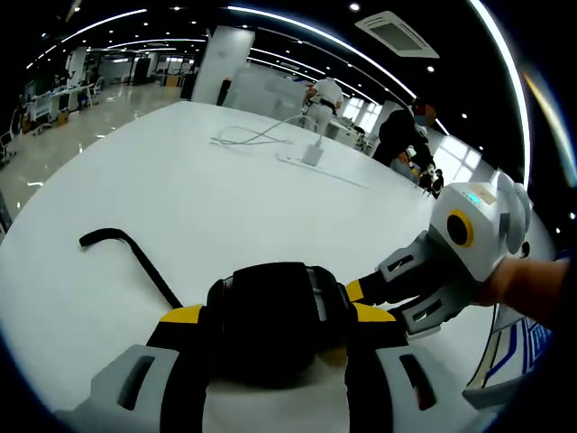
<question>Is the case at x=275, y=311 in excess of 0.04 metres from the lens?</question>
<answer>yes</answer>
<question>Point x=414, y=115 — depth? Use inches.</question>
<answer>41.0</answer>
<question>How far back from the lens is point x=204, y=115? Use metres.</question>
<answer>0.590</answer>
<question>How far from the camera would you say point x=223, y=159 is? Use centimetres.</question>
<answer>34.9</answer>
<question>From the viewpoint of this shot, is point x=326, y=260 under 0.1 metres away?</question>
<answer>no</answer>
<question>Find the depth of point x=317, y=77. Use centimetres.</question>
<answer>483.8</answer>
